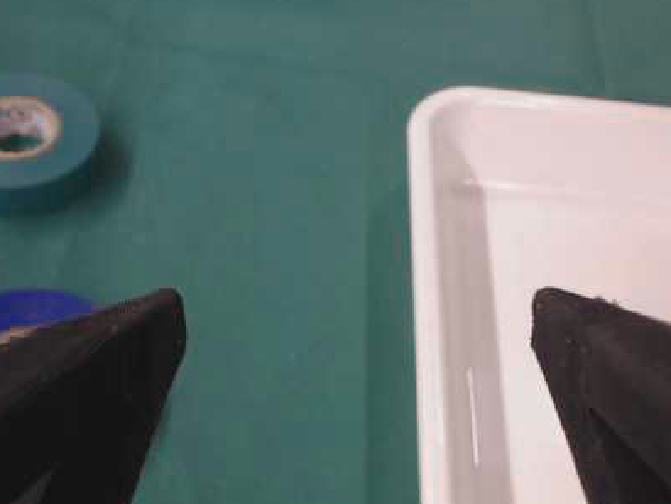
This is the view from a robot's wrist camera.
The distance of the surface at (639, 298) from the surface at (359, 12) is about 21.4 cm.
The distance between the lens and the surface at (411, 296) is 44.7 cm.
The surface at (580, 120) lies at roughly 47.7 cm from the camera.
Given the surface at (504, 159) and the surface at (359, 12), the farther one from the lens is the surface at (359, 12).
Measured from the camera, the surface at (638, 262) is 47.3 cm away.
